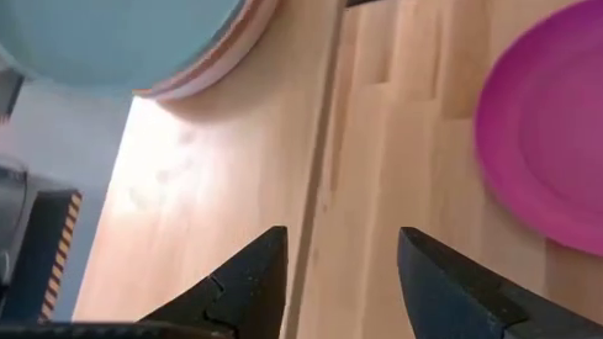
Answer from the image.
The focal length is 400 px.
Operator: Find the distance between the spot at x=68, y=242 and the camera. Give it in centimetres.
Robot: 215.5 centimetres
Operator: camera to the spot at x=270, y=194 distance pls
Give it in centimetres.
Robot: 24.5 centimetres
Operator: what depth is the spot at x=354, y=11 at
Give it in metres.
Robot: 0.449 metres
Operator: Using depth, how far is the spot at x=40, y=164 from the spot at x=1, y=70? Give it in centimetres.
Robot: 141.0 centimetres
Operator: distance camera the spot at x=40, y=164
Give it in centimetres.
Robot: 258.2 centimetres
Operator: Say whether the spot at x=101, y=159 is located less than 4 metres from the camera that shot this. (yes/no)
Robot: yes
